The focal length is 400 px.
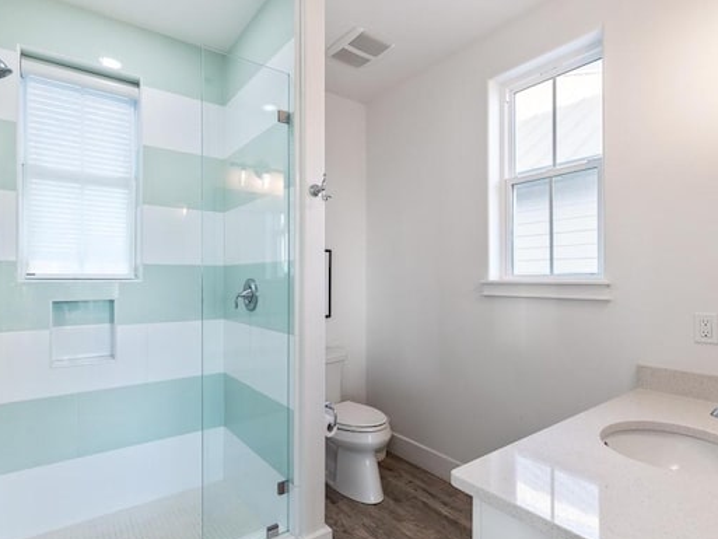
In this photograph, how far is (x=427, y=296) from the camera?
8.54 feet

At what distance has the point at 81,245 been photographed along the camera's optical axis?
202cm

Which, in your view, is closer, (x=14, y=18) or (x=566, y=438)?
(x=566, y=438)

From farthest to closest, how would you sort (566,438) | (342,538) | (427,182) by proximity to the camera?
(427,182), (342,538), (566,438)

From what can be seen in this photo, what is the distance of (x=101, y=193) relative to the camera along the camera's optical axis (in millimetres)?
2098

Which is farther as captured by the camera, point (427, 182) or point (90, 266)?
point (427, 182)

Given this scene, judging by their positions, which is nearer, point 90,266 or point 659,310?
point 659,310

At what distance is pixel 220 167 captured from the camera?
208 cm

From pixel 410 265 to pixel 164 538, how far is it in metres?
2.01

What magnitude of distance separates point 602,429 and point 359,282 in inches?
79.0

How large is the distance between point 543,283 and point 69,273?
7.82ft

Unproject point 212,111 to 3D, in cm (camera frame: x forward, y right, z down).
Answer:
(213, -79, -84)

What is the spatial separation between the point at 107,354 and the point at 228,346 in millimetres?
623

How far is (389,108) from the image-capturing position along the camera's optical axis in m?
2.90

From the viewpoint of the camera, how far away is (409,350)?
2717mm

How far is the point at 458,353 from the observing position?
2418 mm

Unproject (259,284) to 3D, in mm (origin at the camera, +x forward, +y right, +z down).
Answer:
(1960, -493, 76)

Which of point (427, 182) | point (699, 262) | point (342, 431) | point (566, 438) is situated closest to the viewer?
point (566, 438)

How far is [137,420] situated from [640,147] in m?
2.73

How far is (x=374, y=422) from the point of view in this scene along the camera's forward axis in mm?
2238

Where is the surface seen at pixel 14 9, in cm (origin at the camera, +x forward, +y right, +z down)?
(184, -163, -123)

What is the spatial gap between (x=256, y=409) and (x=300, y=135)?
1358 mm

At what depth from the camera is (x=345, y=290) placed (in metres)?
2.97
